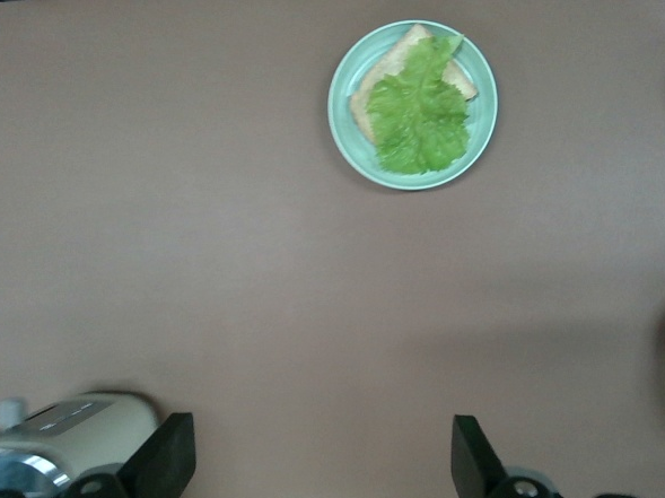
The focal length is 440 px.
1. What left-right shift would put the TCP in line with the blue plate @ (358,151)?
Right by 2.0 centimetres.
2. camera to the blue plate @ (358,151) distance pls
A. 53.4 centimetres B. 34.3 centimetres C. 22.0 centimetres
A
